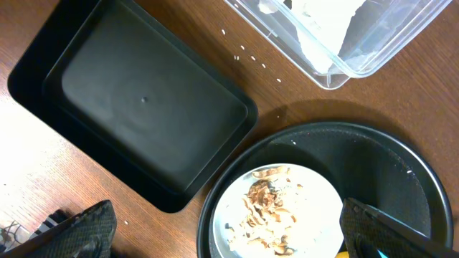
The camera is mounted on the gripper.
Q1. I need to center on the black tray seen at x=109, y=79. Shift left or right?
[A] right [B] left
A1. B

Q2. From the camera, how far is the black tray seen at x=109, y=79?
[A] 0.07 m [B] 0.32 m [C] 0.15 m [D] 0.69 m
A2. B

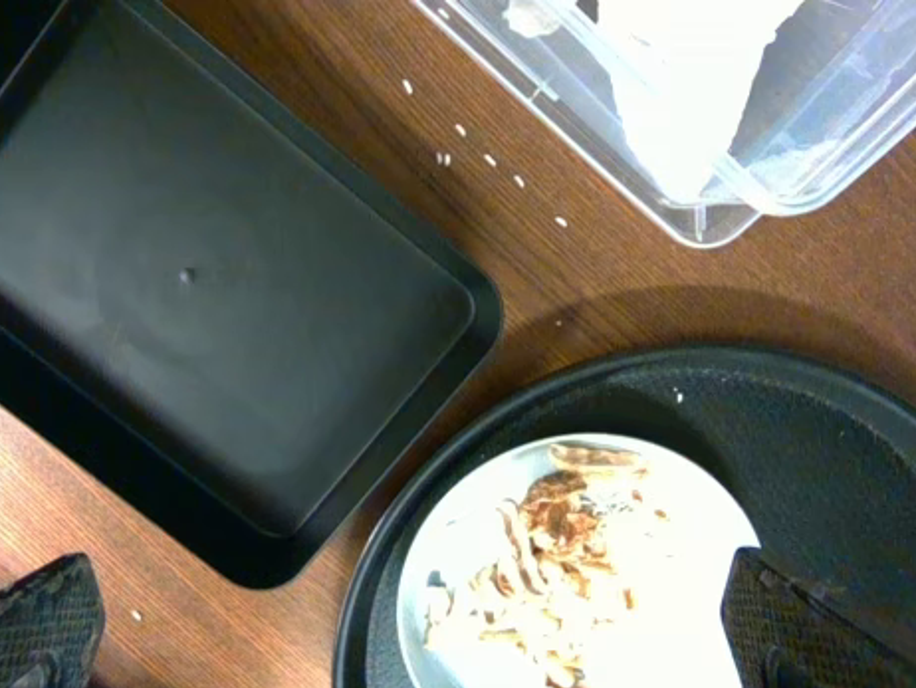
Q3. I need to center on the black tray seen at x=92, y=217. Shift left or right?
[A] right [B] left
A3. B

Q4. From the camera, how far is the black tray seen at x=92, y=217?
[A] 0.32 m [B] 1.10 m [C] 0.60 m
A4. A

